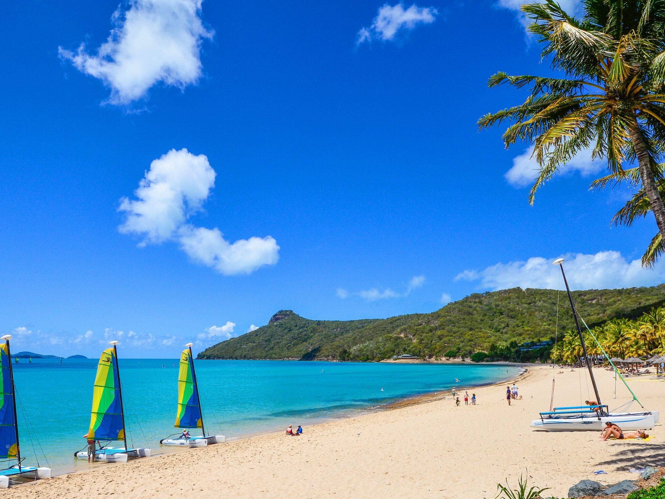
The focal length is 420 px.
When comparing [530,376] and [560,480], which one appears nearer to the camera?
[560,480]

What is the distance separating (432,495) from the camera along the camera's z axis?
35.2 ft

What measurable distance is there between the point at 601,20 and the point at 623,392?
1228 inches

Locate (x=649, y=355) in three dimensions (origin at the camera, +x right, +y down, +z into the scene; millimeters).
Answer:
(42520, 14265, 55053)

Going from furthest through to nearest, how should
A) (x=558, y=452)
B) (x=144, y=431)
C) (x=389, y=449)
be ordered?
1. (x=144, y=431)
2. (x=389, y=449)
3. (x=558, y=452)

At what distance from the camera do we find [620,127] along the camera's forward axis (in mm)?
8926

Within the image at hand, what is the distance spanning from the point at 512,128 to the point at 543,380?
2357 inches

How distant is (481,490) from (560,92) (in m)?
10.4

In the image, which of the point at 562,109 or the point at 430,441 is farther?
the point at 430,441

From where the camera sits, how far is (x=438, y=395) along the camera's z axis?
48560 millimetres

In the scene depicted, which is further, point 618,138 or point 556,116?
point 556,116

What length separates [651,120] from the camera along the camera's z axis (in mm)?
9775

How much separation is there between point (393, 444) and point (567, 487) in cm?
946

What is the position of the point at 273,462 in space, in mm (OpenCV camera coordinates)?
(-2360, 8604, 16998)

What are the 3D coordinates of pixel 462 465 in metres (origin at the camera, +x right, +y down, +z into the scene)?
(4.30, 7.15, 13.75)

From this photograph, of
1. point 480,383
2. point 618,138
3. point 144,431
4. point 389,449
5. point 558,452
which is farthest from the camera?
point 480,383

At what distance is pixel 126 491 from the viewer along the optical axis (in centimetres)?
1407

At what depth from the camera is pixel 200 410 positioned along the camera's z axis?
78.0 feet

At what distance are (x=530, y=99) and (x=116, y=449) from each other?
2295 cm

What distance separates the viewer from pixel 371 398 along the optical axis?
50899mm

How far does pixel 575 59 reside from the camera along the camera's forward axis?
31.8ft

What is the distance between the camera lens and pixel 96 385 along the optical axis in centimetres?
1999

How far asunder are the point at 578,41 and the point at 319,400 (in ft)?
158
